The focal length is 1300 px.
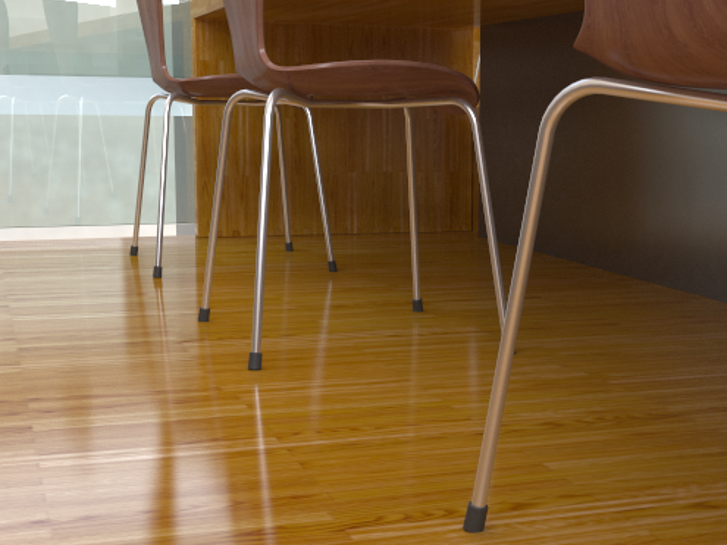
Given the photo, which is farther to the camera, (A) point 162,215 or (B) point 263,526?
(A) point 162,215

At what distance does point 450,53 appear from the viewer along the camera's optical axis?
11.7 feet

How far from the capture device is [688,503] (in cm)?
112

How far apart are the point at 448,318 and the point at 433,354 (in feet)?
1.07

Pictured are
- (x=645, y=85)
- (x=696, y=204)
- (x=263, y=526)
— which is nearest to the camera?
(x=645, y=85)

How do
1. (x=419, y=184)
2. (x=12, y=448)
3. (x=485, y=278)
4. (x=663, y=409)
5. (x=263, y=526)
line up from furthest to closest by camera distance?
(x=419, y=184) → (x=485, y=278) → (x=663, y=409) → (x=12, y=448) → (x=263, y=526)

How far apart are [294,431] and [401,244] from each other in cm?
192

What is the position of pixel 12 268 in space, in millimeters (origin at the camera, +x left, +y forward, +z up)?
(729, 2805, 8)

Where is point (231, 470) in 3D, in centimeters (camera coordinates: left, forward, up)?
(12, 125, -19)

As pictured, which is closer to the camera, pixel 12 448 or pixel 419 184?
pixel 12 448

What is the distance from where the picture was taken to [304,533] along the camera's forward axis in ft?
3.47

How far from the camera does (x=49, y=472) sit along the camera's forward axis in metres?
1.25

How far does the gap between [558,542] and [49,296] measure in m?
1.56

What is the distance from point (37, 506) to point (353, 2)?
5.88 ft

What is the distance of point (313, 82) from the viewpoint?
176cm

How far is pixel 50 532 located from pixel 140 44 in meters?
2.47

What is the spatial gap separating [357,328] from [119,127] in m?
1.55

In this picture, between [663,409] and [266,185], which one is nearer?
[663,409]

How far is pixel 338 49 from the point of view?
349 centimetres

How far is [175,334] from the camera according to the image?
1998 millimetres

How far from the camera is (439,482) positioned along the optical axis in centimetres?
120

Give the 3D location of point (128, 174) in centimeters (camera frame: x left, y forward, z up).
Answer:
(60, 342, 25)

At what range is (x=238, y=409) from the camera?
1502 mm
